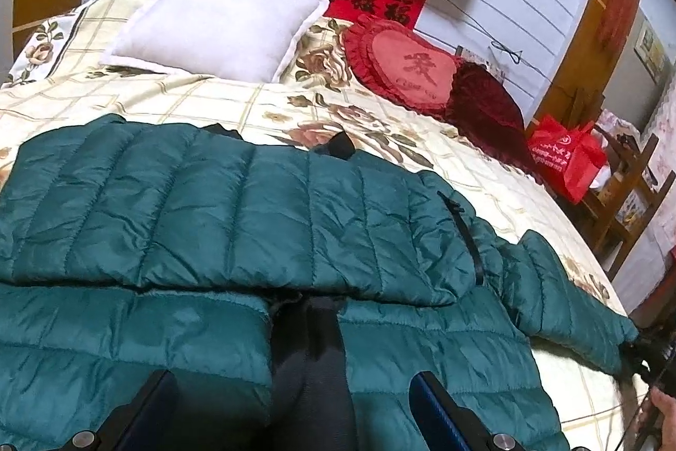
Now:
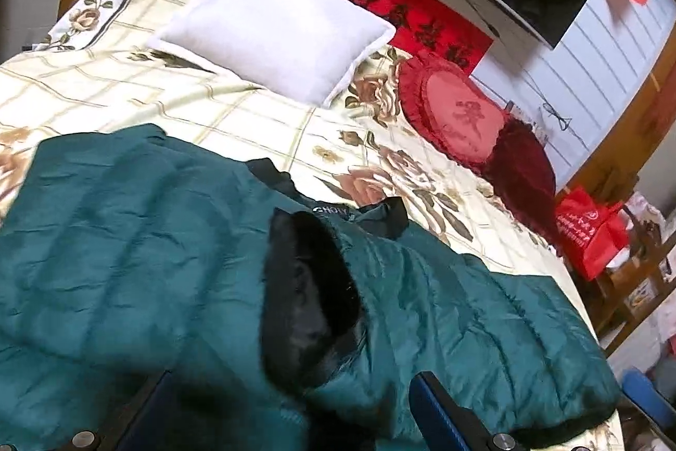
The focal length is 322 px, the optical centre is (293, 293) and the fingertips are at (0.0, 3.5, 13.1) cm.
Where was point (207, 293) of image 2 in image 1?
[163, 208]
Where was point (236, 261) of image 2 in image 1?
[185, 182]
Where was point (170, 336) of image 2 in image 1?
[135, 242]
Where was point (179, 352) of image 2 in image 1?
[142, 252]
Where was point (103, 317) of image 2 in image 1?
[80, 239]
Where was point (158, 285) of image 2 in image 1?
[122, 210]
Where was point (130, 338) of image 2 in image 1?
[102, 249]
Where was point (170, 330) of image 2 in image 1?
[134, 238]
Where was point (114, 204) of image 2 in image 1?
[85, 165]
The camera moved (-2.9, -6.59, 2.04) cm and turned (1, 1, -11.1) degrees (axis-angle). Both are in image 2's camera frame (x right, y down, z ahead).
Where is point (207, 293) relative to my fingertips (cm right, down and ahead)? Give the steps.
Match in image 1: (163, 208)
Lens distortion: too large to triangulate
Estimated depth: about 16.5 cm
Right of the camera = (x - centre x) * depth / focal length = (207 - 293) * 16.5 / 322 = -4.4 cm
Down from the camera = (y - centre y) * depth / focal length = (293 - 293) * 16.5 / 322 = 0.0 cm
Offset = (right, down, depth) - fingertips = (-4.4, 0.0, 16.5) - (0.0, 3.5, 13.1) = (-4.4, -3.5, 3.4) cm
If I closed now, would that point be between the fingertips? no
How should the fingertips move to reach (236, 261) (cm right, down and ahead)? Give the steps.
Match in image 1: (185, 182)
Lens distortion: too large to triangulate
Estimated depth: about 17.9 cm
Right of the camera = (x - centre x) * depth / focal length = (236 - 293) * 17.9 / 322 = -3.2 cm
Down from the camera = (y - centre y) * depth / focal length = (261 - 293) * 17.9 / 322 = -1.8 cm
Offset = (right, down, depth) - fingertips = (-3.2, -1.8, 17.9) - (0.0, 3.5, 13.1) = (-3.2, -5.3, 4.8) cm
If I closed now, would that point be between the fingertips? no
